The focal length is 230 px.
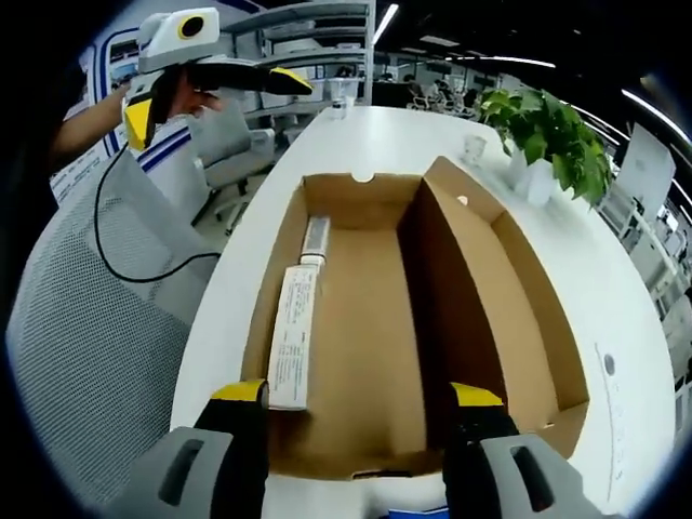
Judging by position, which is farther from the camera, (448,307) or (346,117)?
(346,117)

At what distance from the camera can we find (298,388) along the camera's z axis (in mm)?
129

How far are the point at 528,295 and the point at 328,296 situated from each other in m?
0.249

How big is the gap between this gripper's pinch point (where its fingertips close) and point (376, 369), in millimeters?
75

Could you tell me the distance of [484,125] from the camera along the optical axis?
1162mm

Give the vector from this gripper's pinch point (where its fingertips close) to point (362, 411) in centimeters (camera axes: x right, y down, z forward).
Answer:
(-0.6, 5.8, 4.4)

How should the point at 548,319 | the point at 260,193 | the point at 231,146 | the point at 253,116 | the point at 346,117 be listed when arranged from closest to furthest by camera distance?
the point at 548,319 < the point at 260,193 < the point at 346,117 < the point at 231,146 < the point at 253,116

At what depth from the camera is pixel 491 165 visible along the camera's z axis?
1.860ft

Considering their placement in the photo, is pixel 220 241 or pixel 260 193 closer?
pixel 260 193

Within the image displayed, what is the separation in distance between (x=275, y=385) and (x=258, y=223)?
28.3 centimetres

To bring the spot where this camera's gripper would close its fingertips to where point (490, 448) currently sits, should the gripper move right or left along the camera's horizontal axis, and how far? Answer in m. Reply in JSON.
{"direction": "right", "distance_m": 0.031}

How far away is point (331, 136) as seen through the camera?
2.110ft

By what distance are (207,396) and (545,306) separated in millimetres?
387

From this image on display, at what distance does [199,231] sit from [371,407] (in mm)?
1937

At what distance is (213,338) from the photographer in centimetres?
21.2

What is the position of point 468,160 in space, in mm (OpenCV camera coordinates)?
(324, -339, 540)

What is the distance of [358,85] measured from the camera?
5.062 feet

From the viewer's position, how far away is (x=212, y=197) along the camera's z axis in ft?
5.800

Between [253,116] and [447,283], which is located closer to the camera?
[447,283]

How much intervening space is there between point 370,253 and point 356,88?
2076mm

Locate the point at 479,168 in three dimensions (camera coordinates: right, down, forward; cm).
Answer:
(35.6, -31.8, 53.7)

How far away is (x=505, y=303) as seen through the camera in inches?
6.74

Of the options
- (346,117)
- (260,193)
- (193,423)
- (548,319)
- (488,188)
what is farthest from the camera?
(346,117)

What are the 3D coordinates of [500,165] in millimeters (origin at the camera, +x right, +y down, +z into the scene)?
(475, -371, 582)

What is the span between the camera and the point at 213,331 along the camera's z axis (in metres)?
0.217

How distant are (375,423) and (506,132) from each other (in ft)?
2.070

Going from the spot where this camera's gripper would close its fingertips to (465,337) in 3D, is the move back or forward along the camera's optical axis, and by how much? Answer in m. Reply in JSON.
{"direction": "forward", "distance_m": 0.030}
